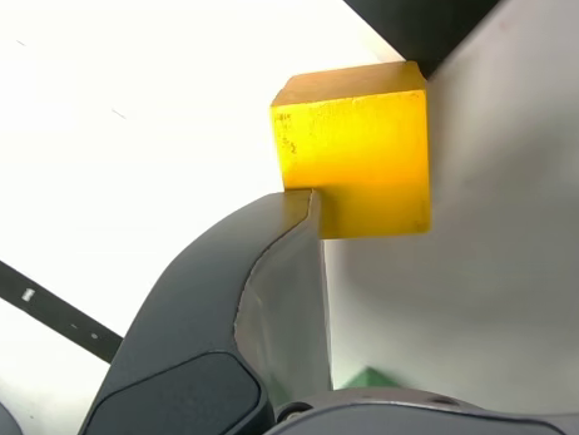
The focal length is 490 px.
Edge to edge, the yellow cube spans 38 millimetres.
